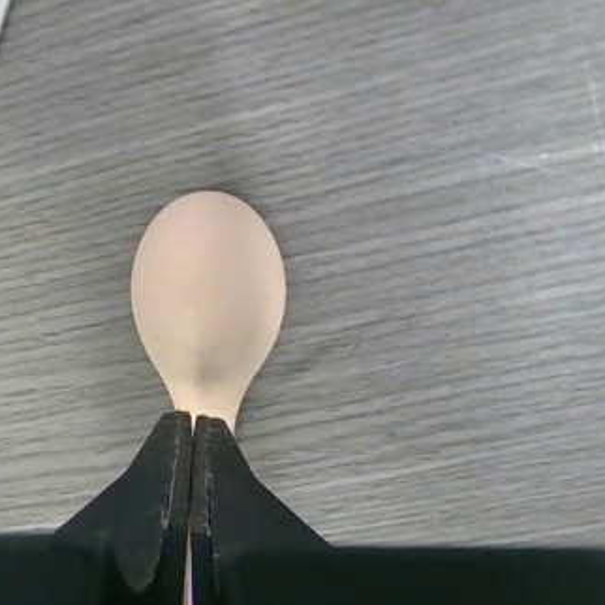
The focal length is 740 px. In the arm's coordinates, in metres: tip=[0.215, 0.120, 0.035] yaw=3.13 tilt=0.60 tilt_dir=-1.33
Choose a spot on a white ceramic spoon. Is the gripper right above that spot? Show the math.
White ceramic spoon: at (207, 280)
Going straight down, the gripper lands at: (206, 407)
Error right in the image ≈ 0.001 m
Error up in the image ≈ 0.029 m
Image right, in the arm's axes = (cos(yaw), sin(yaw)) = (cos(3.13), sin(3.13)) = (-1.000, 0.012)
Image up, in the arm's axes = (-sin(yaw), cos(yaw)) = (-0.012, -1.000)
Move = error right * image right + error up * image up = 0.001 * (-1.000, 0.012) + 0.029 * (-0.012, -1.000) = (-0.001, -0.029) m
Target = tip + move = (0.215, 0.120) + (-0.001, -0.029) = (0.214, 0.091) m
Length of the move = sqrt((-0.001)^2 + (-0.029)^2) = 0.029 m
Lined up (within 0.02 m)? 0.029 >= 0.02, so no
